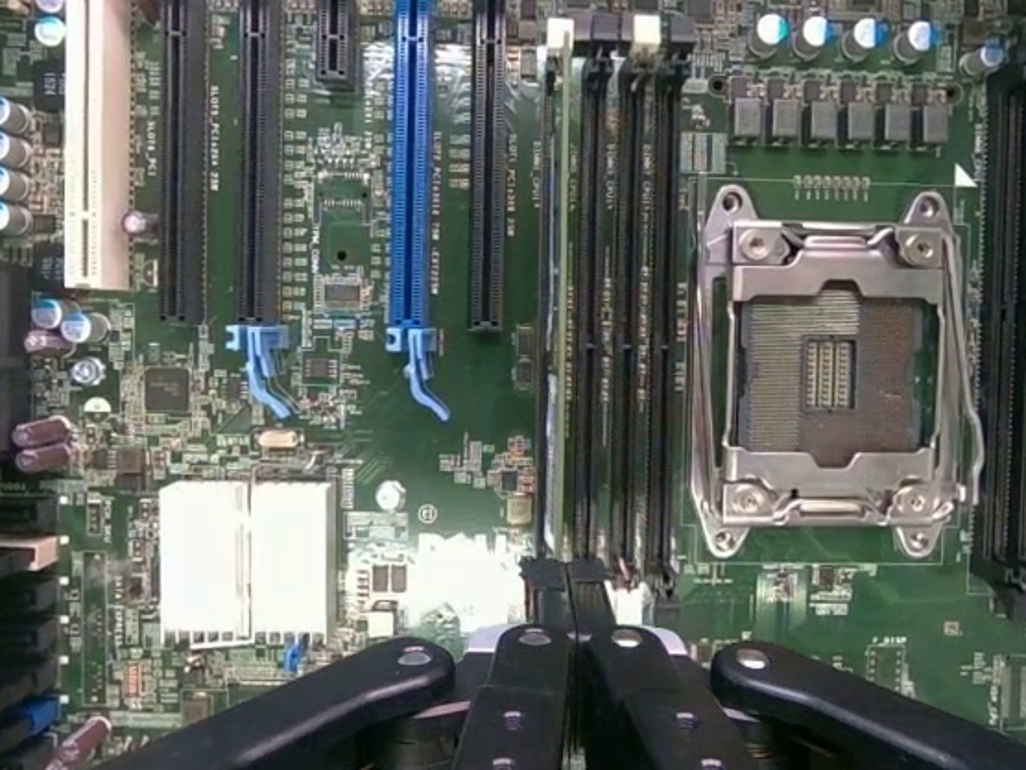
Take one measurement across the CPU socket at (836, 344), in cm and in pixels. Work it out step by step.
True size ≈ 8.3 cm
Opposite edges: (835, 524), (838, 223)
Size in the image = √((838 − 835)² + (524 − 223)²) = 301 px
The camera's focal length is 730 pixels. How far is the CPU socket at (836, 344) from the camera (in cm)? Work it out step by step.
Distance = focal length × true size / size in the image = 730 × 8.3 / 301 = 20.1 cm
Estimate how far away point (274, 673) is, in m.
0.202
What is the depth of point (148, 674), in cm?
20.1
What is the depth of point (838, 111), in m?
0.201
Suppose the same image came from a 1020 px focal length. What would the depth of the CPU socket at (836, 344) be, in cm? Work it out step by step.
Distance = focal length × true size / size in the image = 1020 × 8.3 / 301 = 28.1 cm
